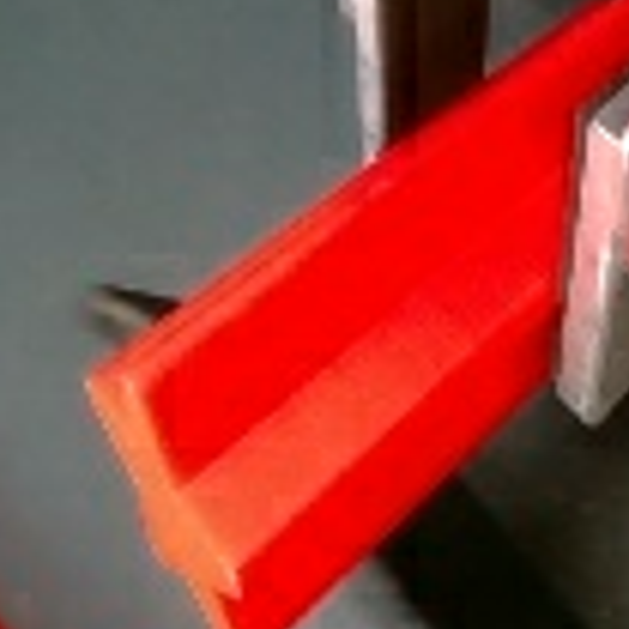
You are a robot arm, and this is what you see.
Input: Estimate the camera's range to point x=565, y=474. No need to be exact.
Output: 19 centimeters
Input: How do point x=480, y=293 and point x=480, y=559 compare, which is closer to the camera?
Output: Point x=480, y=293
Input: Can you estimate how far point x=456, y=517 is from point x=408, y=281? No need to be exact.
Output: 7 centimeters
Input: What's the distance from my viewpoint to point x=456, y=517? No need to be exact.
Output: 19 centimeters
